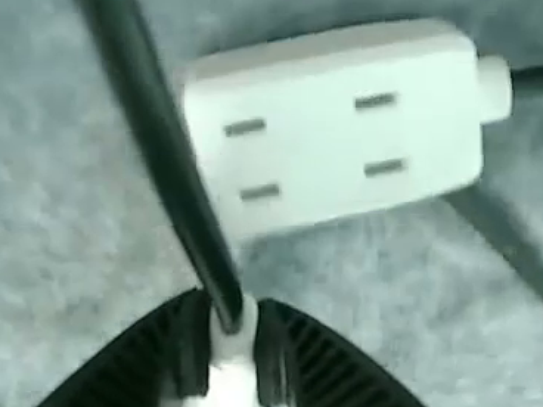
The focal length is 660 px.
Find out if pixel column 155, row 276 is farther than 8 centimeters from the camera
yes
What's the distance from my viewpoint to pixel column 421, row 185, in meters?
The distance from the camera to pixel column 421, row 185 is 0.116 meters.
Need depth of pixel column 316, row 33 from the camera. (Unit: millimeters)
Pixel column 316, row 33 is at a depth of 120 millimeters.
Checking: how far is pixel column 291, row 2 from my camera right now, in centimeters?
The camera is separated from pixel column 291, row 2 by 11.8 centimeters.
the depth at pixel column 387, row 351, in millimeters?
The distance between the lens and pixel column 387, row 351 is 151 millimeters.
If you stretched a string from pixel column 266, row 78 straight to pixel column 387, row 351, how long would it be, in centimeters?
Straight-line distance, pixel column 266, row 78 to pixel column 387, row 351: 7.5 centimeters.
